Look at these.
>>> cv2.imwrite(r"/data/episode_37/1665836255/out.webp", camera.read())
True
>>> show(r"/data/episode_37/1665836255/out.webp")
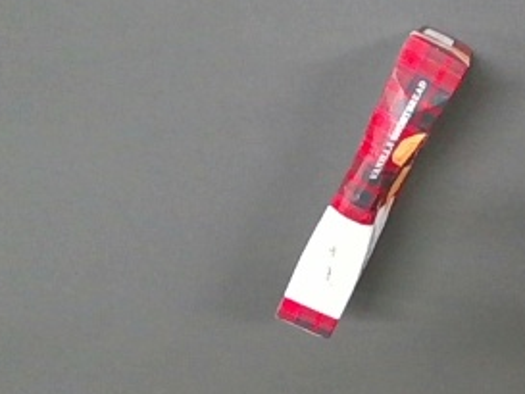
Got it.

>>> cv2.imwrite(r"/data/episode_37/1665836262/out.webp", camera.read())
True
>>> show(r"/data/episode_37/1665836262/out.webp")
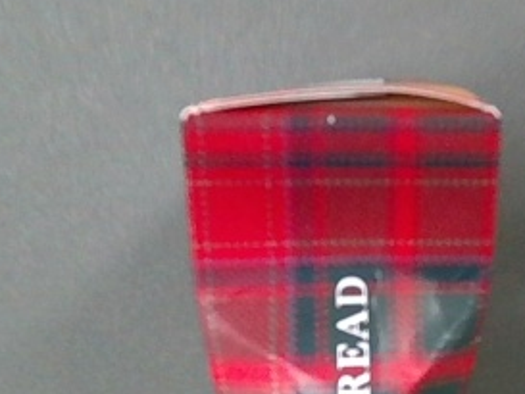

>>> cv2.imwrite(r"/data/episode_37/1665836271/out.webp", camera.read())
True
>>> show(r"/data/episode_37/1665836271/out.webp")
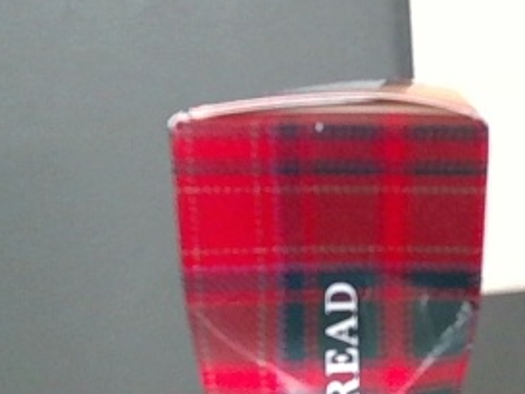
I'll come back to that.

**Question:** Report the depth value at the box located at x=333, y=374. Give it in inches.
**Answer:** 3.6 in

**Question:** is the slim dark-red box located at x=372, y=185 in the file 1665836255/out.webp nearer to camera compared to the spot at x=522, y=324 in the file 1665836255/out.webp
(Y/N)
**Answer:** Y

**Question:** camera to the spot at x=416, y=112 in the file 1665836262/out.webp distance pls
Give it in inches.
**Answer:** 3.8 in

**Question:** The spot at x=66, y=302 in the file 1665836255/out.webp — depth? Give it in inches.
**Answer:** 26.2 in

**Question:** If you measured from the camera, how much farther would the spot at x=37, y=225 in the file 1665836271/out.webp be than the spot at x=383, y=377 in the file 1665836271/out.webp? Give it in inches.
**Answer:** 15.8 in

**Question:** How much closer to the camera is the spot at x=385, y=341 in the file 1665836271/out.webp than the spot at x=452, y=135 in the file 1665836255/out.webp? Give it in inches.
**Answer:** 18.3 in

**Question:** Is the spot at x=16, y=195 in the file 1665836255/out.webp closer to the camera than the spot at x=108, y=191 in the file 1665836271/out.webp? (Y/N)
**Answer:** N

